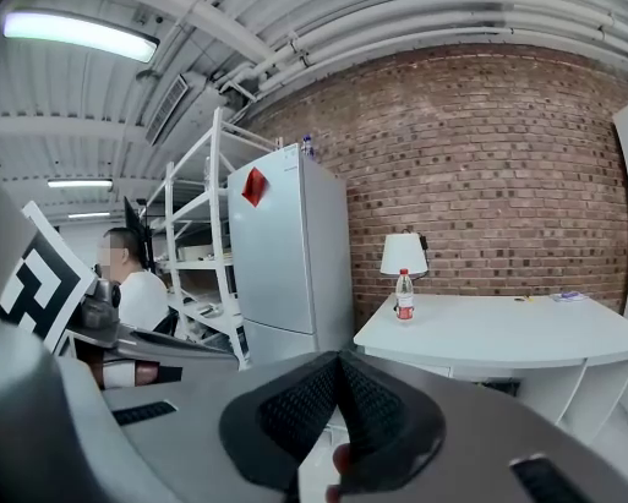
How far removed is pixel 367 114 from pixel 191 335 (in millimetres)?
2327

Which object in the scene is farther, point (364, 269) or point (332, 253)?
point (364, 269)

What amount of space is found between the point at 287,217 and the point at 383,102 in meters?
1.087

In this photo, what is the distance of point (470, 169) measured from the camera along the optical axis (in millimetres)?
796

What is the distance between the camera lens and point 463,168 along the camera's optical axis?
2.692 feet

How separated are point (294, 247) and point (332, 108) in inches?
47.75

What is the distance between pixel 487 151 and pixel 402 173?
54.6 cm

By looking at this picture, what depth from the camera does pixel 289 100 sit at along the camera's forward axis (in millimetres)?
1461

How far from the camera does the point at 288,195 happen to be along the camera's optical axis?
2.510ft

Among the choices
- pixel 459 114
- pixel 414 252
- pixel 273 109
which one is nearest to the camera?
pixel 414 252

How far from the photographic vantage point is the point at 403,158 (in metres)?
1.011

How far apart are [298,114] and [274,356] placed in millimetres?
1825

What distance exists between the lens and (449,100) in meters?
0.792

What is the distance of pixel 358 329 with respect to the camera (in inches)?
50.53

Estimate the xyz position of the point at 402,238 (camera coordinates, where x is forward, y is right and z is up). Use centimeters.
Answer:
(69.9, 35.7, 5.8)

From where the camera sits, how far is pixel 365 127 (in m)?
1.121

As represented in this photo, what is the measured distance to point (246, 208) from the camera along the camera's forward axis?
0.912m

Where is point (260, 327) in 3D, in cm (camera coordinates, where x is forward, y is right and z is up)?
(95.7, -30.0, -40.9)

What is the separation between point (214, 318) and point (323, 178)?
1185 mm

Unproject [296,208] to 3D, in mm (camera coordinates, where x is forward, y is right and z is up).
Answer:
(750, -71, 174)

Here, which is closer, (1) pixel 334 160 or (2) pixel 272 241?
(2) pixel 272 241

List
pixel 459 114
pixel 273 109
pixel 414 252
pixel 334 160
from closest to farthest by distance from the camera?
pixel 414 252 < pixel 459 114 < pixel 334 160 < pixel 273 109

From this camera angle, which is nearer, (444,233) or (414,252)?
(414,252)
